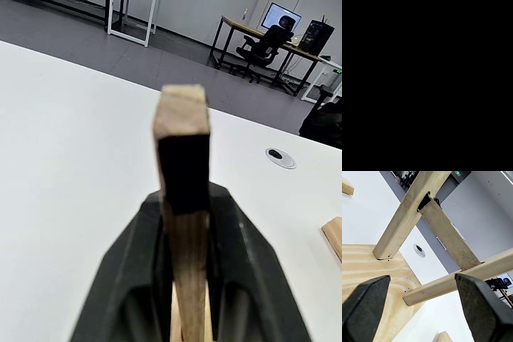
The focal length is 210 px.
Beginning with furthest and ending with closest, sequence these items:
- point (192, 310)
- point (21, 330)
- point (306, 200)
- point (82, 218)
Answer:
point (306, 200) > point (82, 218) > point (21, 330) > point (192, 310)

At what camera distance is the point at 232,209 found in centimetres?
6.9

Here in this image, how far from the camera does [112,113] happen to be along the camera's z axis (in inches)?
15.39

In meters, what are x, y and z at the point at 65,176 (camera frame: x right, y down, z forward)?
(-0.125, 0.007, 0.256)

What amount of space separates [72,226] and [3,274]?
63 mm

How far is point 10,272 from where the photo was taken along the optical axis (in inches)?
6.56

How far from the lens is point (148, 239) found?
0.062m

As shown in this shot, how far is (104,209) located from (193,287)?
0.180 m

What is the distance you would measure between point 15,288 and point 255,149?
42.6 cm

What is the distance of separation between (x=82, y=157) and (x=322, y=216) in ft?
1.220

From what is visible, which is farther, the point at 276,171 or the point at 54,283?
the point at 276,171

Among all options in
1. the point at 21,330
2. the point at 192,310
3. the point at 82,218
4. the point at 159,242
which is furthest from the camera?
the point at 82,218

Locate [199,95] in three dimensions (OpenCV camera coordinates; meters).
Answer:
(0.008, -0.022, 0.063)

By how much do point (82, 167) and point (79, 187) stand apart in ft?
0.116

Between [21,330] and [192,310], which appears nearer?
[192,310]

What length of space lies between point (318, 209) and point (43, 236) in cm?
38.8

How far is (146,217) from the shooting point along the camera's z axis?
6.9 centimetres

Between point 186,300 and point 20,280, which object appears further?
point 20,280

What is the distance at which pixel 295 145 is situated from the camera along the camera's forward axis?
19.90 inches

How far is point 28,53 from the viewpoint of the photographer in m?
0.457

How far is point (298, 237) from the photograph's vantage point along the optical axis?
0.948 ft

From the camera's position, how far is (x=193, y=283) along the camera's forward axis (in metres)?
0.076

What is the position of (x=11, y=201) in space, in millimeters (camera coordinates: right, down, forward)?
(-157, 31, 214)
